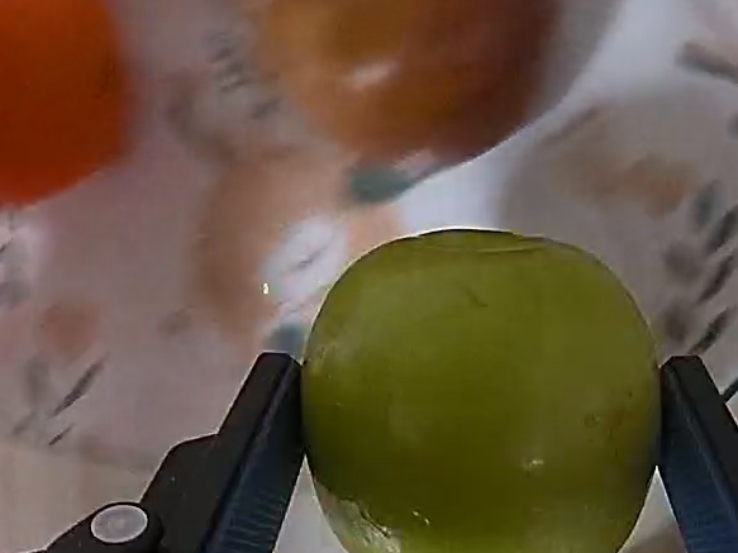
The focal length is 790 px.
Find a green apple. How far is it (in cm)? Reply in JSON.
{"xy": [479, 387], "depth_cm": 9.7}
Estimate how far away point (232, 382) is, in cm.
19.4
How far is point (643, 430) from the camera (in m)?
0.102
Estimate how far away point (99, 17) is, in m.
0.185
